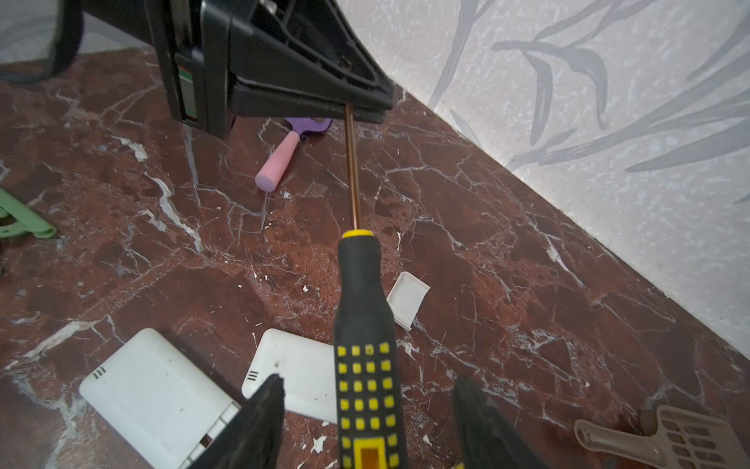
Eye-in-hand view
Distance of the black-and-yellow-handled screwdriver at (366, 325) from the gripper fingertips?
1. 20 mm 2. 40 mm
1. 20 mm

